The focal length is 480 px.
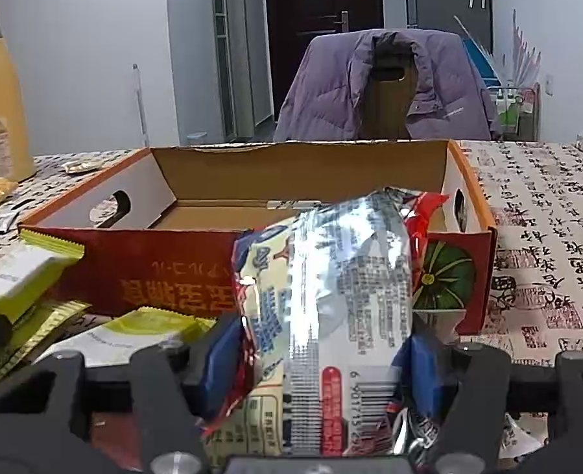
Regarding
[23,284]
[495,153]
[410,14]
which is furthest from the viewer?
[410,14]

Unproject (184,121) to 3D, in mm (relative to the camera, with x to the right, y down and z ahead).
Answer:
(-701, -739, 3029)

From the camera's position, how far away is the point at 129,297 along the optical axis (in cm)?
32.1

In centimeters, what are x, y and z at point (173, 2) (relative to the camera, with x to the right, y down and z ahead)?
(-75.6, -144.7, 270.1)

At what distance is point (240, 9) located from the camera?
3.94m

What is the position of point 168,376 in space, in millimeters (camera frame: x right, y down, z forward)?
(-23, 26, 84)

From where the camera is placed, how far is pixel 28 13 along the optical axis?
2.77m

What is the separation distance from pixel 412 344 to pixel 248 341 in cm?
4.3

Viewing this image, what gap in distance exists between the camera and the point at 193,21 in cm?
305.2

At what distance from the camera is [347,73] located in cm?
125.6

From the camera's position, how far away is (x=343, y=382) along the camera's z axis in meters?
0.11

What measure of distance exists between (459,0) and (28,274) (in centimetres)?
313.9

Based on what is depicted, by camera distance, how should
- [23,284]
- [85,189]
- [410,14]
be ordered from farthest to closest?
[410,14]
[85,189]
[23,284]

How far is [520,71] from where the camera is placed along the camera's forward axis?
83.58 inches

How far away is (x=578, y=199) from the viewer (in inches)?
18.36

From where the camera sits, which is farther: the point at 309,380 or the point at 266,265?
the point at 266,265

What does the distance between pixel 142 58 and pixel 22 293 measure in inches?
112.90

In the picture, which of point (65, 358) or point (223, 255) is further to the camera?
point (223, 255)

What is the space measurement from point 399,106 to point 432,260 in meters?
1.08

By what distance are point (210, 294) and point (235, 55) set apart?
398.6cm

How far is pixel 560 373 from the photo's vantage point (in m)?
0.08

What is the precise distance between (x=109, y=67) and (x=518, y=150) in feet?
9.21

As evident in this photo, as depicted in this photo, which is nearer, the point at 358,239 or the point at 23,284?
the point at 358,239
